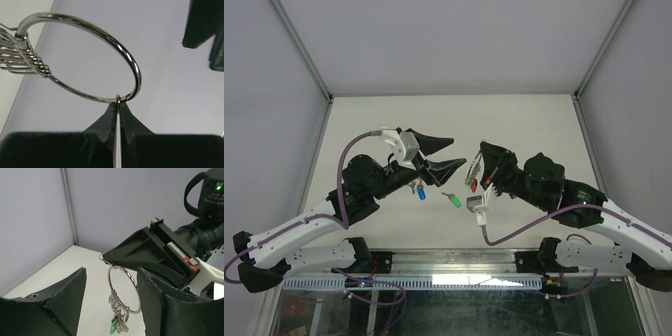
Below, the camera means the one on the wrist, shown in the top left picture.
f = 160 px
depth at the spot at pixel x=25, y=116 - 72.4 centimetres
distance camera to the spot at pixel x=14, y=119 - 72.3 centimetres
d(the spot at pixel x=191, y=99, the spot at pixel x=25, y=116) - 75.0 centimetres
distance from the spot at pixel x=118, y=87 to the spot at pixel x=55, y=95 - 28.2 centimetres
